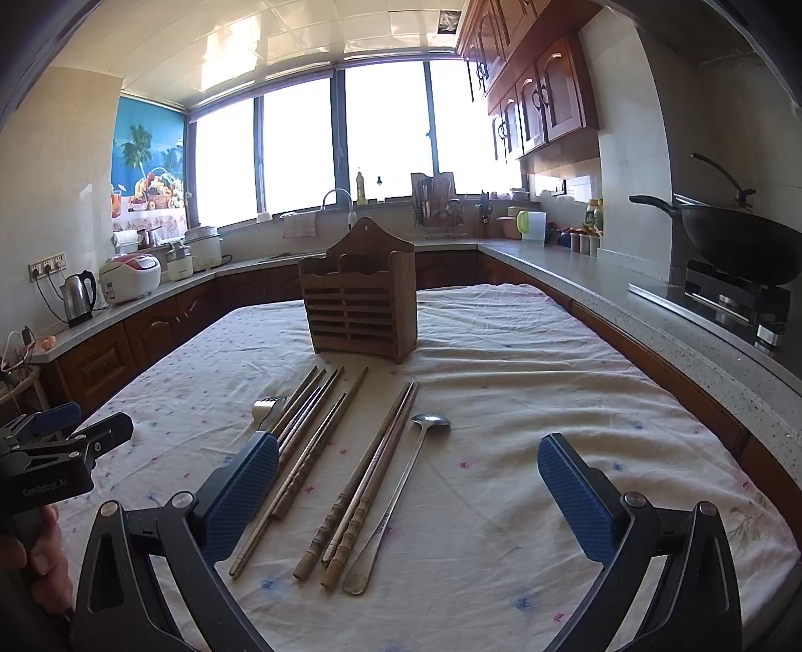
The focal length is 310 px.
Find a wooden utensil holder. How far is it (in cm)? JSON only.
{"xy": [360, 305], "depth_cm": 38.1}
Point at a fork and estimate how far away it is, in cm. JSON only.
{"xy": [268, 409], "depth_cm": 28.9}
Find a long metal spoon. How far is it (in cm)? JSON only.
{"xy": [401, 481], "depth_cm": 20.6}
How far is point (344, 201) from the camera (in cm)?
187.6
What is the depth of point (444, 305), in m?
0.607
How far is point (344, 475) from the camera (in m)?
0.215
